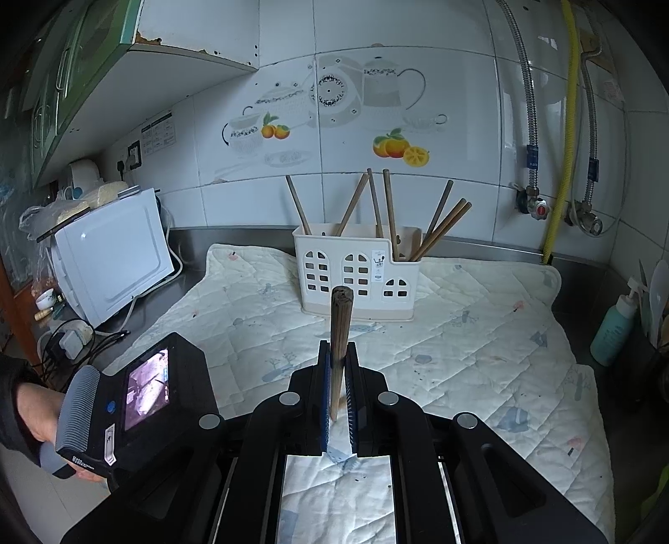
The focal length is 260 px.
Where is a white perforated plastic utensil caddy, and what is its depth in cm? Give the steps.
Position in the image: (354, 259)
Opposite edges: (298, 269), (418, 274)
Apparent span = √((418 − 298)² + (274 − 269)²) = 120 px
True span ≈ 18.6 cm
Distance from the camera = focal length × true span ÷ apparent span = 260 × 18.6 ÷ 120 = 40.3 cm
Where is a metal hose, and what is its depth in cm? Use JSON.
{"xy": [533, 182], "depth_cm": 30.5}
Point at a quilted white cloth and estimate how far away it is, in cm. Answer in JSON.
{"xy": [484, 346], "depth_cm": 33.7}
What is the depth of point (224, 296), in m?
0.501
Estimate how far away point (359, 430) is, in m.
0.069
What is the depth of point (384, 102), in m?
0.356
